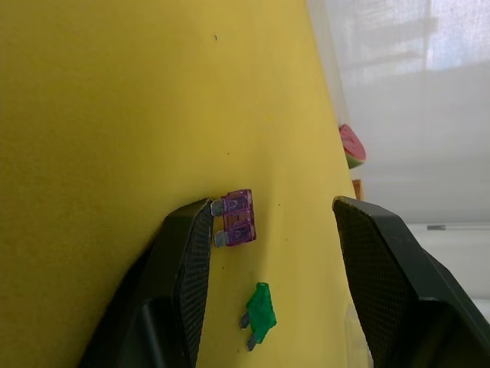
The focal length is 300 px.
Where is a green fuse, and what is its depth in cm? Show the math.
Pixel: (260, 314)
Edges: (240, 319), (274, 312)
Apparent span = sqrt((274 - 240)**2 + (319 - 312)**2) = 35 px
Physical span ~ 1.3 cm
Distance = focal length * physical span / apparent span = 300 * 1.3 / 35 = 11.1 cm
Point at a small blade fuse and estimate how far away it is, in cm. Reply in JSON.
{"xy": [238, 217], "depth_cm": 9.9}
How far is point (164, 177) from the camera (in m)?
0.083
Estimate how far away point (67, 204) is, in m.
0.062
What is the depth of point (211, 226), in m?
0.091
